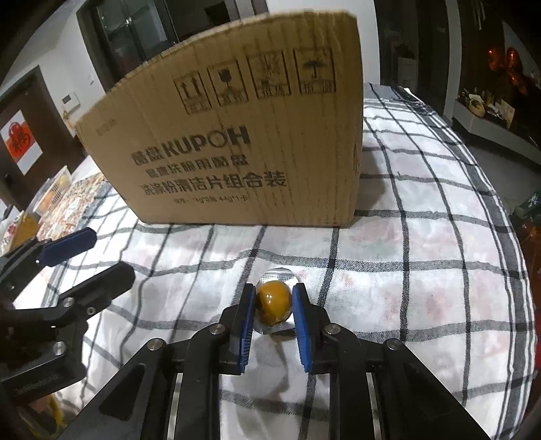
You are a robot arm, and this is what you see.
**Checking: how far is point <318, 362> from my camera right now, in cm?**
6.5 centimetres.

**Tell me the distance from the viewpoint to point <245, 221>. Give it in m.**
0.181 metres.

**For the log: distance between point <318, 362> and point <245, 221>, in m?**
0.136 metres.

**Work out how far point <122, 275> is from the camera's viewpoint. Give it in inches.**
3.7 inches.

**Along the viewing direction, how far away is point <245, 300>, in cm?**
10.4 centimetres.

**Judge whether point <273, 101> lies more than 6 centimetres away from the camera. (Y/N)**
Y.

